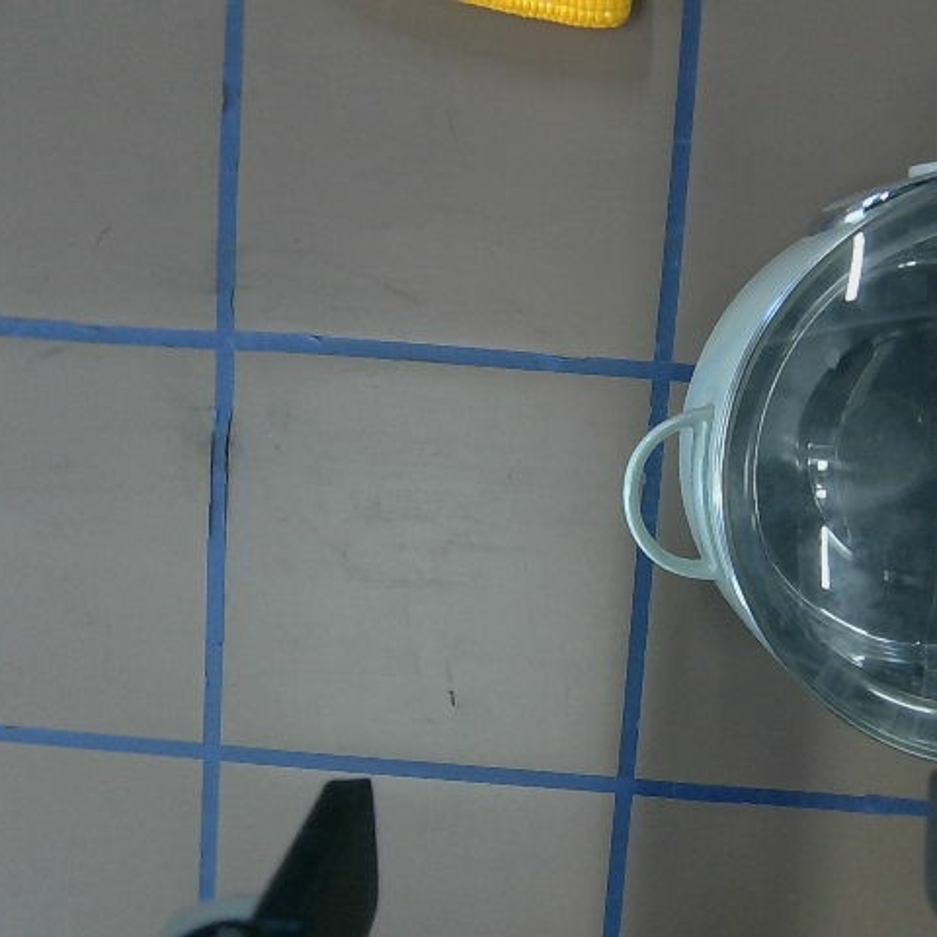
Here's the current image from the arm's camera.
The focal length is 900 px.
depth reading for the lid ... 45 cm.
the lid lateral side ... Right.
